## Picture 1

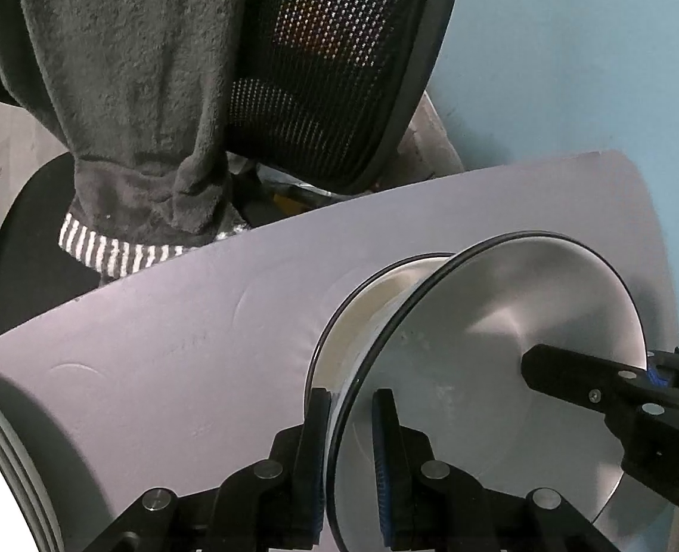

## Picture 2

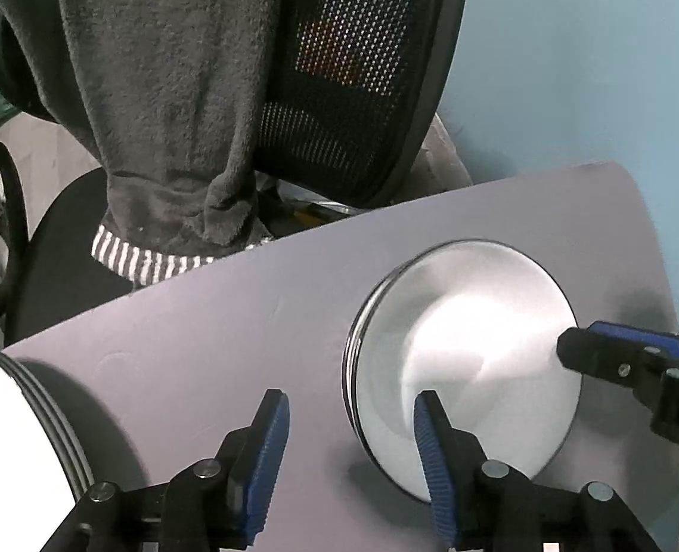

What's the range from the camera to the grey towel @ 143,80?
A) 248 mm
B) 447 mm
A) 248 mm
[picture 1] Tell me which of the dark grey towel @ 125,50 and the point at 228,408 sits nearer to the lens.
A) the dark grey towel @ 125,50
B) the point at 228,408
B) the point at 228,408
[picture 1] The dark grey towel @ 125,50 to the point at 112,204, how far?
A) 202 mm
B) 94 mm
A) 202 mm
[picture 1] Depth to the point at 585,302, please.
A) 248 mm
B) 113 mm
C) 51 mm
B) 113 mm
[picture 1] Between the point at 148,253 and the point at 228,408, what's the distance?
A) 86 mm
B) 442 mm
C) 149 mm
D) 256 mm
D) 256 mm
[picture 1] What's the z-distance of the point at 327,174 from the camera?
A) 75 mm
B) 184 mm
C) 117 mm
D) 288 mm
D) 288 mm
